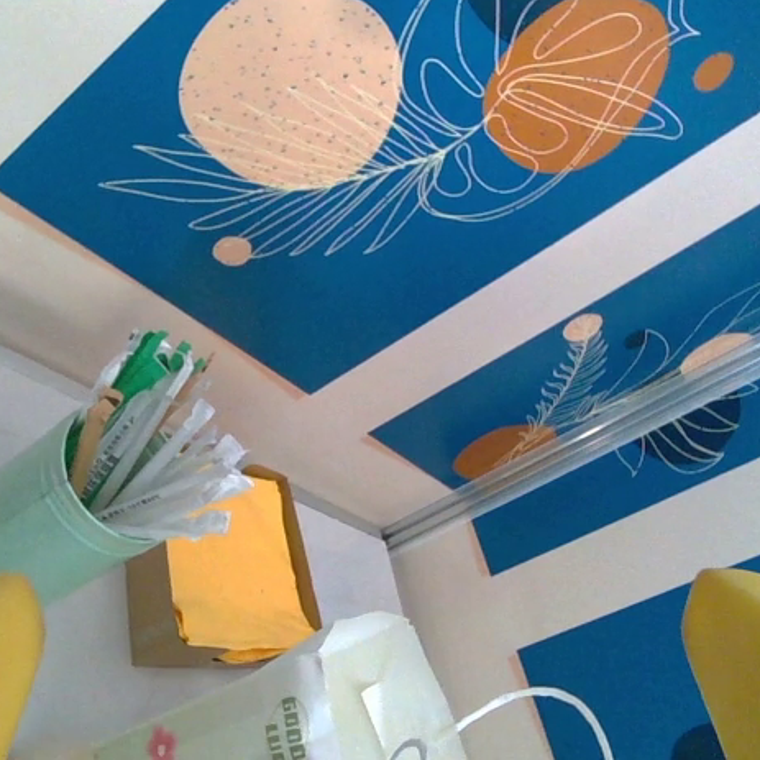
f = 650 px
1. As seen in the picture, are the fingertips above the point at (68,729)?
yes
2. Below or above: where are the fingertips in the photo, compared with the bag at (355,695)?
above
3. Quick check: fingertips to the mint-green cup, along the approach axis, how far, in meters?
0.246 metres
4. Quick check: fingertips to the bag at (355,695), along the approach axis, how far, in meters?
0.156 metres
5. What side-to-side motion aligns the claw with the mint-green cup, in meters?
left 0.207 metres
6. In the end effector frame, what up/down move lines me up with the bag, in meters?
down 0.226 metres
